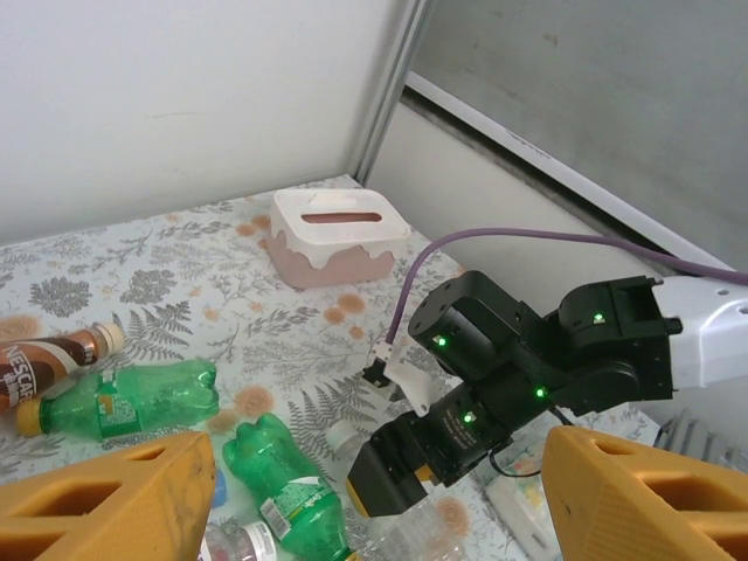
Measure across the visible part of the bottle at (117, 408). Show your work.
Real span: about 5.5 cm
Edges: (112, 372), (121, 434)
Span in the image = sqrt((121 - 112)^2 + (434 - 372)^2) = 63 px
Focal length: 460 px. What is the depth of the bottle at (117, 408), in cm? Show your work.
Depth = focal length * real span / span in the image = 460 * 5.5 / 63 = 40.2 cm
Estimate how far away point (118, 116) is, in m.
0.591
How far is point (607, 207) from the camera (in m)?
0.744
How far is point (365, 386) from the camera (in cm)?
55.8
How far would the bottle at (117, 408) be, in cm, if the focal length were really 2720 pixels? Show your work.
Depth = focal length * real span / span in the image = 2720 * 5.5 / 63 = 237.5 cm
